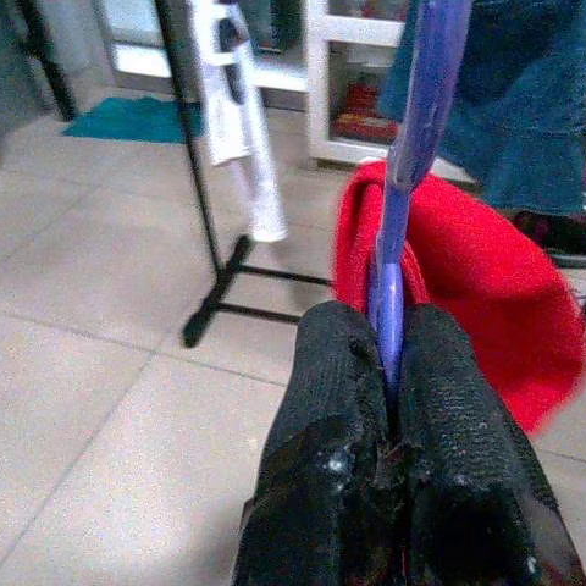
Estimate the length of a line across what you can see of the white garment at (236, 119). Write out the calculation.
Real size ≈ 8.6 cm
Opposite edges: (205, 126), (264, 114)
Size in pixels = √((264 - 205)² + (126 - 114)²) = 60 px
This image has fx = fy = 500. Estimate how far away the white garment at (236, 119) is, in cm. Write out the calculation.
Distance = focal length · real size / size in pixels = 500 · 8.6 / 60 = 71.7 cm
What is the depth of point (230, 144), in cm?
71.4
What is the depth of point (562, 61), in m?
0.584
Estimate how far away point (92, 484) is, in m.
0.796
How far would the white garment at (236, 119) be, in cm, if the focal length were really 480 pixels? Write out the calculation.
Distance = focal length · real size / size in pixels = 480 · 8.6 / 60 = 68.8 cm
